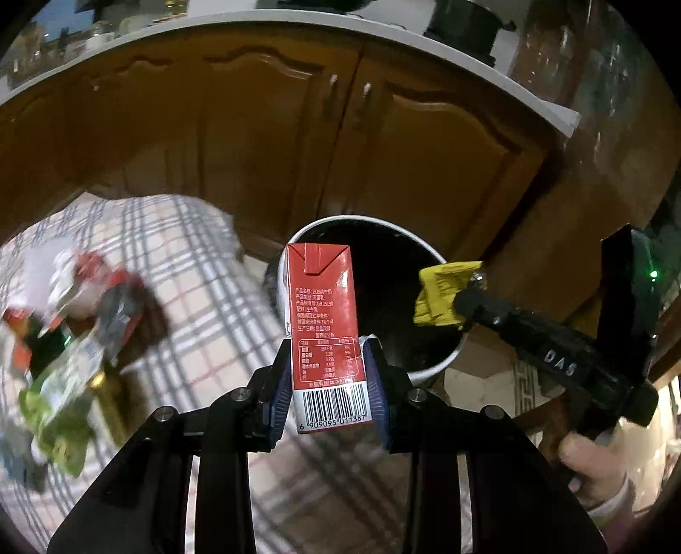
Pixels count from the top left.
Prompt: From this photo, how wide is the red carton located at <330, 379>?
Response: About 1.1in

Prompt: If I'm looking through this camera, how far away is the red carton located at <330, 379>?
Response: About 3.9in

